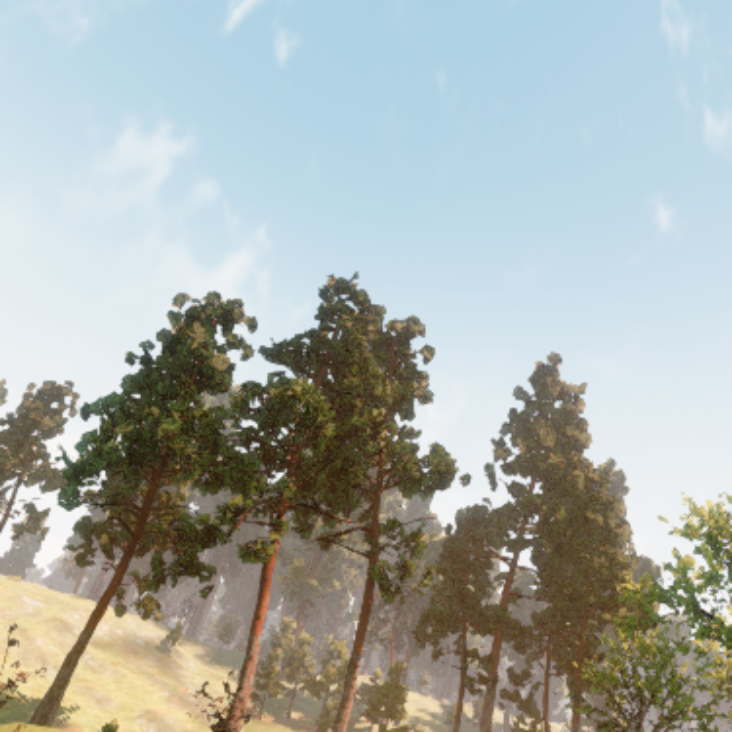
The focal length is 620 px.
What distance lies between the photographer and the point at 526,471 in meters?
61.2

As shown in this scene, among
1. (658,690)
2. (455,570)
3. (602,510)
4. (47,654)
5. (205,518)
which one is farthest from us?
(47,654)

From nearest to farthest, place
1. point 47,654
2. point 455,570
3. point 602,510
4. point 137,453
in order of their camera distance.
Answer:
point 137,453, point 602,510, point 455,570, point 47,654

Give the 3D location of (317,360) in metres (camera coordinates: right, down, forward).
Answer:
(-3.22, -0.44, 47.43)

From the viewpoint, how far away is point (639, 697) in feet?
147

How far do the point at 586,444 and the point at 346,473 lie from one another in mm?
30389

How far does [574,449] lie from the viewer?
62645mm

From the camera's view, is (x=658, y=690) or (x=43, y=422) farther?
(x=43, y=422)

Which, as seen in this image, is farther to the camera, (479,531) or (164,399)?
(479,531)

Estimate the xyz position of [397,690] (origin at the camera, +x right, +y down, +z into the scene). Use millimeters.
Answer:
(3630, 31957, 63031)

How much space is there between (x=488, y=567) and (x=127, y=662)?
40425 millimetres

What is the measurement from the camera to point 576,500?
57816mm

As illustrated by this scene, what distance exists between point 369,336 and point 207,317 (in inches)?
496

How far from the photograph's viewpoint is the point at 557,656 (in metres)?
58.7

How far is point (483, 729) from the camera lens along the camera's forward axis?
5242cm

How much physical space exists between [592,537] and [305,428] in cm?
2903

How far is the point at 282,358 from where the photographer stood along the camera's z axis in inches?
1958

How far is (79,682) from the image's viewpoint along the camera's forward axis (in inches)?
2499

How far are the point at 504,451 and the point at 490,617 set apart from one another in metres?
16.2

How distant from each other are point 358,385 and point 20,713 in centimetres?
3443

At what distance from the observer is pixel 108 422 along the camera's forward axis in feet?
129

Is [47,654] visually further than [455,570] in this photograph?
Yes

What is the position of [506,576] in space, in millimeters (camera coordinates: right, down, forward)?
(14737, 21501, 63046)
